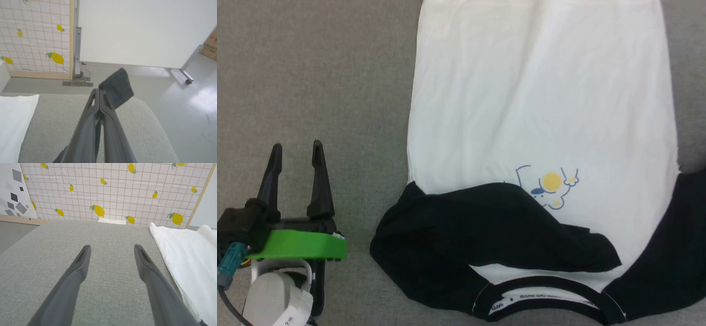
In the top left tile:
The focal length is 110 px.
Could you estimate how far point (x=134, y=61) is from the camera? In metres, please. 1.106
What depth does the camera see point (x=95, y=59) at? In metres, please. 1.014
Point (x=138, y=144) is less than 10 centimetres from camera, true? no
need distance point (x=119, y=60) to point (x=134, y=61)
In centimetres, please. 14.7
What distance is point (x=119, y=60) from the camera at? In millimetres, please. 1067
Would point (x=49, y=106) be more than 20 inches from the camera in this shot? no
